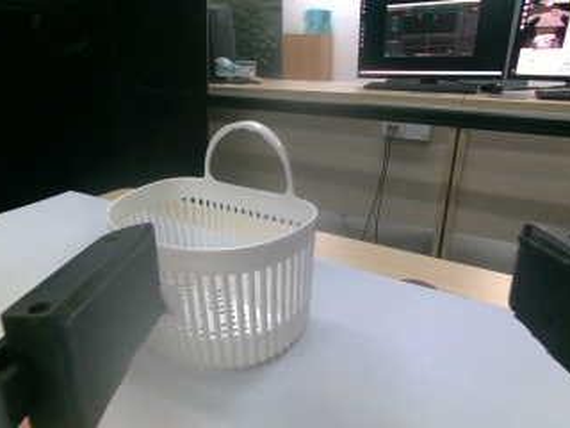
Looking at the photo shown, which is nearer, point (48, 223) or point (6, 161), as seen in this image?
point (48, 223)

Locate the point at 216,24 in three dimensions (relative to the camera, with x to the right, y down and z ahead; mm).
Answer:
(-372, -1039, 2123)

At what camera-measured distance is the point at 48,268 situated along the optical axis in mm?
413

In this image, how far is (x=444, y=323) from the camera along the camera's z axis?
12.26 inches

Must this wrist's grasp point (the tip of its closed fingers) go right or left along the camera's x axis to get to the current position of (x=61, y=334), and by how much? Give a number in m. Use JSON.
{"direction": "left", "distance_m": 0.046}

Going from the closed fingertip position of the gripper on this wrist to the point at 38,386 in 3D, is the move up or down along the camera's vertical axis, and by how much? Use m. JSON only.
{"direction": "down", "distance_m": 0.019}

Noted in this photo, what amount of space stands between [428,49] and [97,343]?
1774 mm

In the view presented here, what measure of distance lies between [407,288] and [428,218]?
1161 millimetres

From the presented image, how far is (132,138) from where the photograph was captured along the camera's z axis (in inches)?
62.18

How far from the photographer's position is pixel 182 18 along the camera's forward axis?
1263 millimetres

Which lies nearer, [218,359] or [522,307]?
[522,307]

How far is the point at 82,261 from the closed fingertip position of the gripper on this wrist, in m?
0.06

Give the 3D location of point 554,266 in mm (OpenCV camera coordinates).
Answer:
(54, 11, 76)

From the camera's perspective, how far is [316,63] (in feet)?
10.10

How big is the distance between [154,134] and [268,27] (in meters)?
2.17

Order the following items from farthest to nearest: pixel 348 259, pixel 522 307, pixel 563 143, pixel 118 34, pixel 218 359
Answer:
pixel 118 34
pixel 563 143
pixel 348 259
pixel 218 359
pixel 522 307

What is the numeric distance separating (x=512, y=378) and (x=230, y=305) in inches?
7.67

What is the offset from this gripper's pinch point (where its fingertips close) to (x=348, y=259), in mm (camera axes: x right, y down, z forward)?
(63, 48, 351)

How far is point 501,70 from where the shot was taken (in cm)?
145.2

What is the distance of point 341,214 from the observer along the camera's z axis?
1631mm

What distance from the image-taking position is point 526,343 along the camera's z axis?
284mm

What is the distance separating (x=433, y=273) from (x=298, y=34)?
3.07m

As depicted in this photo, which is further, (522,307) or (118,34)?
(118,34)

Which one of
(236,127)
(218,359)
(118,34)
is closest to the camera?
(218,359)

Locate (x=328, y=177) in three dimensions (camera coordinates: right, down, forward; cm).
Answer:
(18.2, -15.1, 159.8)

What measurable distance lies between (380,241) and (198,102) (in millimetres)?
881

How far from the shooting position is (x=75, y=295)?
0.06 metres
